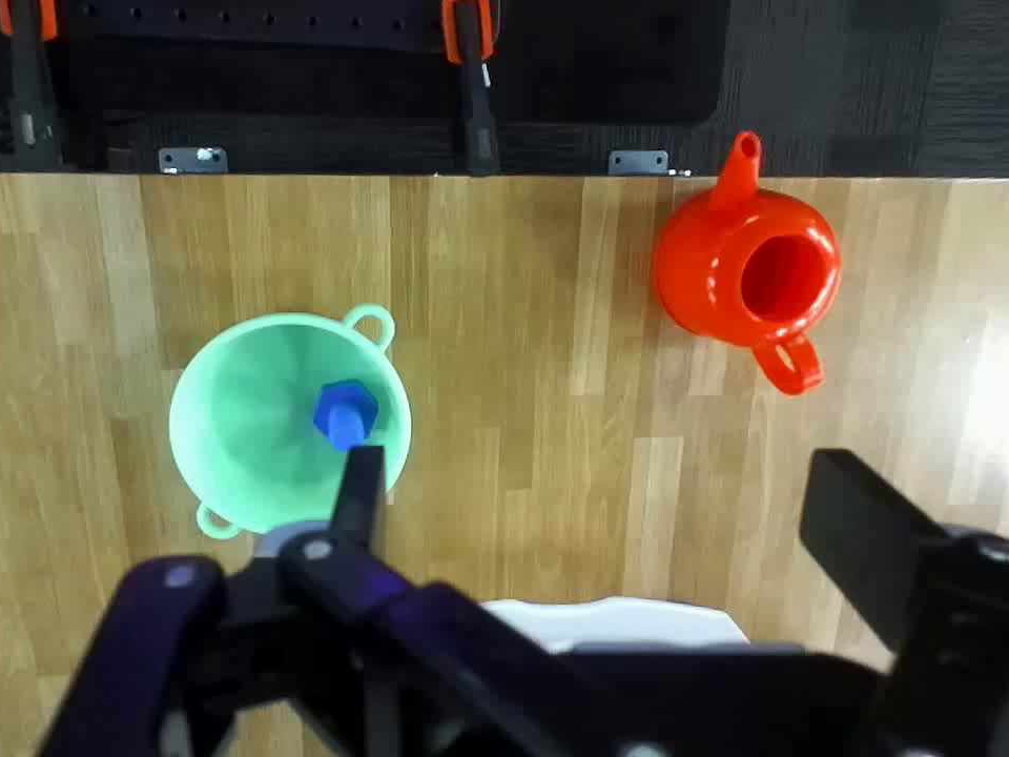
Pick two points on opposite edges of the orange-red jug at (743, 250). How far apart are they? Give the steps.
True size ~ 11.5 cm
Edge pixels: (685, 203), (821, 314)
Size in pixels = sqrt((821 - 685)**2 + (314 - 203)**2) = 176 px
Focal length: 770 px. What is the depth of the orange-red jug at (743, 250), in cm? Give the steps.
Depth = focal length * true size / size in pixels = 770 * 11.5 / 176 = 50.3 cm
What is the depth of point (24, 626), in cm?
58.5
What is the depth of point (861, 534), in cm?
14.0
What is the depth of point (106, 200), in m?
0.502
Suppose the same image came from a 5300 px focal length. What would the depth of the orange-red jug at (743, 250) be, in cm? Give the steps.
Depth = focal length * true size / size in pixels = 5300 * 11.5 / 176 = 346.3 cm
